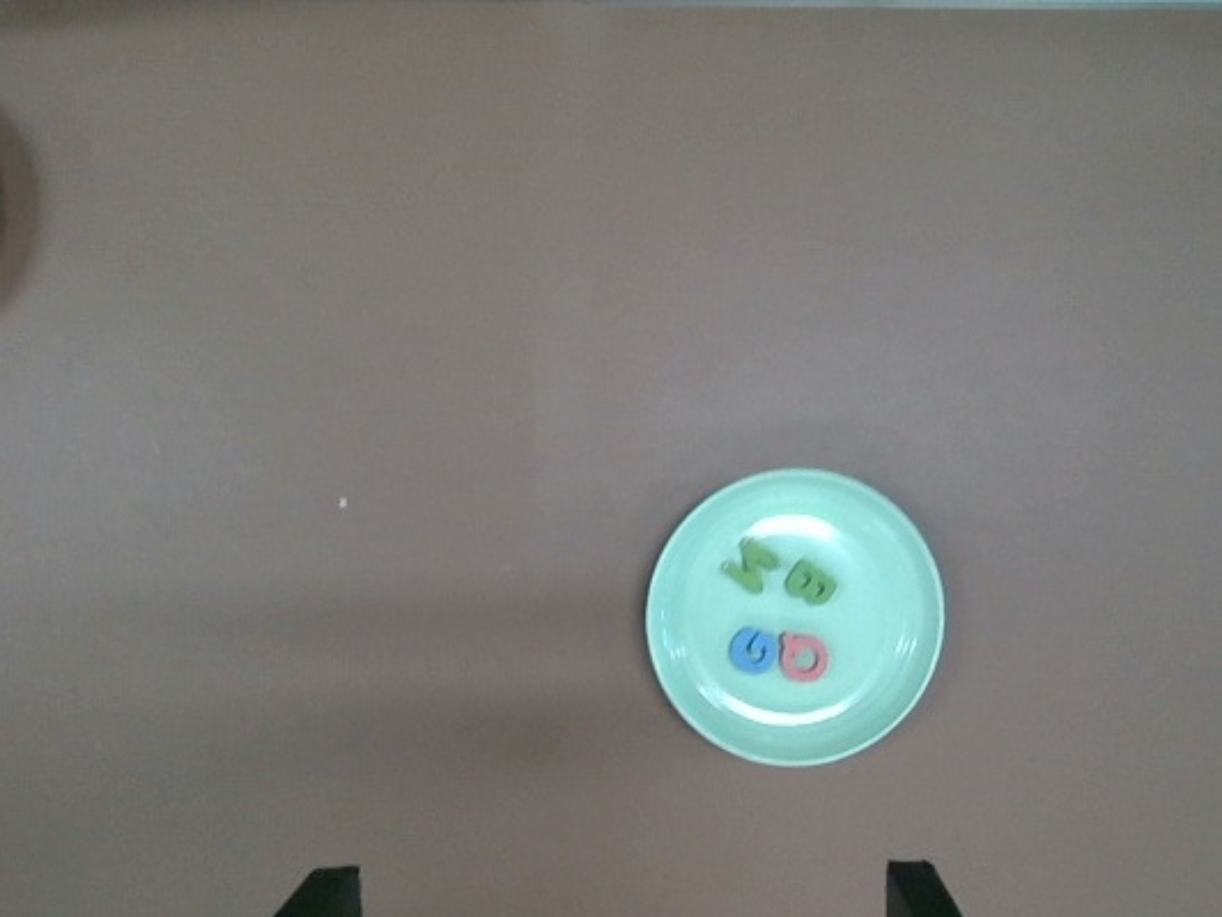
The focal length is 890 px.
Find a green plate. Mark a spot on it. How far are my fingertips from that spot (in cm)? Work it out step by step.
Where the fingertips would meet: pixel (624, 879), depth ≈ 16.4 cm
Green plate: pixel (798, 587), depth ≈ 60.8 cm
Forward = object depth - fingertip depth = 60.8 - 16.4 = 44.4 cm
Right of the fingertips ≈ 8.9 cm
Down from the fingertips ≈ -3.8 cm
Straight-line distance = √(forward² + right² + down²) = √(44.4² + 8.9² + (-3.8)²) = 45.4 cm
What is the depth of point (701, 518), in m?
0.594
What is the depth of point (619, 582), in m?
0.614
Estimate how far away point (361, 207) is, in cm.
59.8
